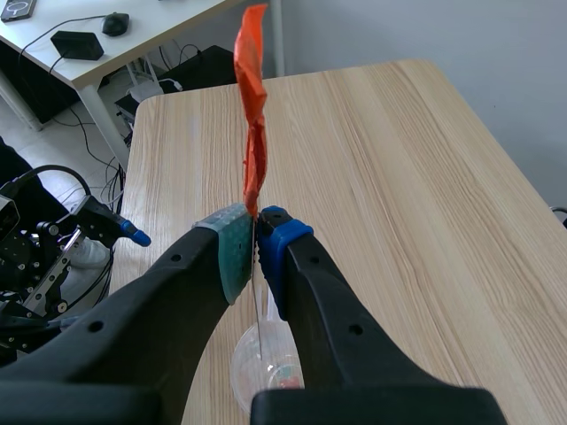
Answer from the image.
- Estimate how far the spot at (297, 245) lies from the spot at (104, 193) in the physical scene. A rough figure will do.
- approximately 1.41 meters
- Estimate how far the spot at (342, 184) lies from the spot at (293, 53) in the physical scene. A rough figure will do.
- approximately 1.15 meters
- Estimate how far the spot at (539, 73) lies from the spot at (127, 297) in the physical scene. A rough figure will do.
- approximately 1.00 meters
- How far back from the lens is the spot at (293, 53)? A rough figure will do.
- approximately 1.48 meters
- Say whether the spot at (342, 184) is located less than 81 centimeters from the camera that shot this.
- yes
